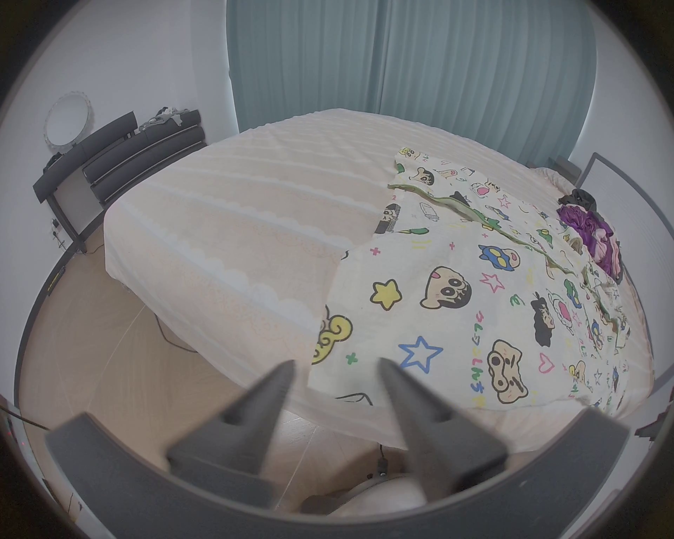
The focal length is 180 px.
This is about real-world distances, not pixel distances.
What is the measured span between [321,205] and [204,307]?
0.523 ft

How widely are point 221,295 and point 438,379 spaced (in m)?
0.167

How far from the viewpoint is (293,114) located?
1.378m

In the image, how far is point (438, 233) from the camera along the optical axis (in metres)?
0.156

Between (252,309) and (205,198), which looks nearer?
(252,309)

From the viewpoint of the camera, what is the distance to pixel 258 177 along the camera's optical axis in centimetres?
25.6

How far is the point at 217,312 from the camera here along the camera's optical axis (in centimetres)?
12.2

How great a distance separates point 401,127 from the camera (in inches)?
26.26

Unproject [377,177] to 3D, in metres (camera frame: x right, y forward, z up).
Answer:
(0.067, 0.271, 0.149)

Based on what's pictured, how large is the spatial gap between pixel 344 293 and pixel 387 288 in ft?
0.103

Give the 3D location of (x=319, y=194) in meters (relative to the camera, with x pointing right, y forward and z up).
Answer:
(-0.021, 0.223, 0.095)

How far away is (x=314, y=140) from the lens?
0.403 meters

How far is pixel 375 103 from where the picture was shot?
3.653ft

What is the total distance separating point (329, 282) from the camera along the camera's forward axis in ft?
0.459

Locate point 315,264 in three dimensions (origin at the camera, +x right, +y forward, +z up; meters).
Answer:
(-0.018, 0.151, 0.004)

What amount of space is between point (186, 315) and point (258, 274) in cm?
7.6

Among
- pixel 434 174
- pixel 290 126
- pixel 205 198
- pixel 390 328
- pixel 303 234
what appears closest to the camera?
pixel 390 328

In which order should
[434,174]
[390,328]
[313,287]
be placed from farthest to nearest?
[434,174] > [313,287] > [390,328]

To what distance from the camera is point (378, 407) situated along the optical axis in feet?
0.297

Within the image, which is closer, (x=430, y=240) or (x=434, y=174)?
(x=430, y=240)

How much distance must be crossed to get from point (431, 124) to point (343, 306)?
1666 millimetres

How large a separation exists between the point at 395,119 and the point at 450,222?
1071 millimetres

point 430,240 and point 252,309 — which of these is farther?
point 430,240
